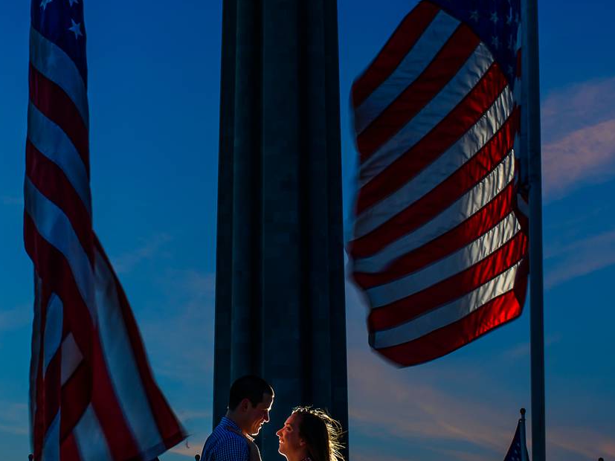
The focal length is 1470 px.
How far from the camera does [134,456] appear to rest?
26.4 ft

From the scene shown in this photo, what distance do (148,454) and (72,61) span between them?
2.37 m

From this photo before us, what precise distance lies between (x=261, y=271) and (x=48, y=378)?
1252 inches

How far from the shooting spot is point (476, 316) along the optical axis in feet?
31.4

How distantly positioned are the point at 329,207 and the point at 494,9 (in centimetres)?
3095

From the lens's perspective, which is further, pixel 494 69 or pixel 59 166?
pixel 494 69

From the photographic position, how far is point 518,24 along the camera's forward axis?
9.63 meters

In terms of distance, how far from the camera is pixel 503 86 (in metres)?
9.86

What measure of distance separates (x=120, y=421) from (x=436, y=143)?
10.5ft

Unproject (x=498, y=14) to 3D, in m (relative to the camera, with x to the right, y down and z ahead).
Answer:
(1.29, -1.46, 9.99)

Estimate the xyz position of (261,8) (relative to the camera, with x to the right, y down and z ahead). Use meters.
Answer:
(-1.26, -6.05, 40.07)

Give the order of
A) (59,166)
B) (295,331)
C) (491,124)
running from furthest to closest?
(295,331) > (491,124) > (59,166)

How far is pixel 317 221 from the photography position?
4024 cm

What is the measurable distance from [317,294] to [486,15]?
2945 centimetres

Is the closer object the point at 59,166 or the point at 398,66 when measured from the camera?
the point at 59,166

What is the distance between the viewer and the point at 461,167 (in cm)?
993

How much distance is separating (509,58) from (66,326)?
3.69 metres

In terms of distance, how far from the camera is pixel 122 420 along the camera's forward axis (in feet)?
26.5

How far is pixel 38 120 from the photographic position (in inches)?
335

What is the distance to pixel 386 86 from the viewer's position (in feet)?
33.9

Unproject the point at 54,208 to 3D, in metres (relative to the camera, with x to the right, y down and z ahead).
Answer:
(-1.43, -0.12, 8.25)

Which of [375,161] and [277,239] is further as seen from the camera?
[277,239]

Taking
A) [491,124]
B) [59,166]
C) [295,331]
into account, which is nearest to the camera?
[59,166]
